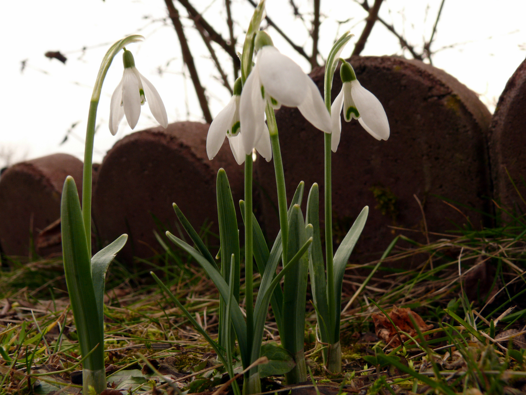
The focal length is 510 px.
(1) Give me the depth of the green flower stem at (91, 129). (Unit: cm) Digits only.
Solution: 20.5
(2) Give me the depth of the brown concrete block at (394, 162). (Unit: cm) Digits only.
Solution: 34.8
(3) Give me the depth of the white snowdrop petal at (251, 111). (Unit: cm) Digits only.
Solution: 16.4
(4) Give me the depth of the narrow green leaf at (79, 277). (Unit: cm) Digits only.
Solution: 19.7
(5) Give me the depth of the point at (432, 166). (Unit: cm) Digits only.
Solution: 33.4
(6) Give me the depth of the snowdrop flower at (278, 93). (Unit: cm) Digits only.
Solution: 15.5
